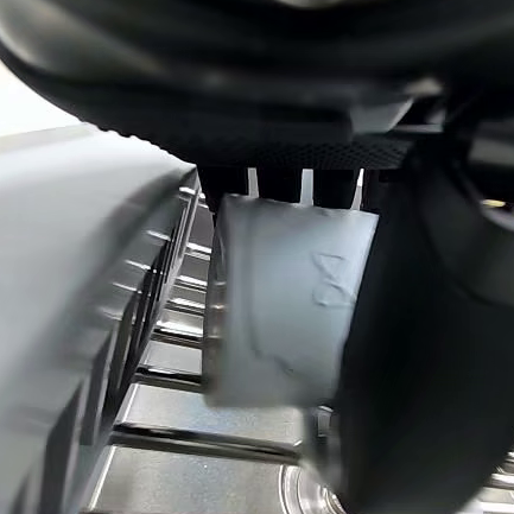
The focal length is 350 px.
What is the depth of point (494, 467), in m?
0.063
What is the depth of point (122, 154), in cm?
12.8
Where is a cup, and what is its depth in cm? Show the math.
Position in the image: (287, 291)
Edge pixels: (272, 408), (298, 204)
Size in pixels = sqrt((298 - 272)^2 + (408 - 204)^2) = 206 px
Physical size: about 5.2 cm
Distance = focal length * physical size / size in pixels = 350 * 5.2 / 206 = 8.8 cm
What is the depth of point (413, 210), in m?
0.053
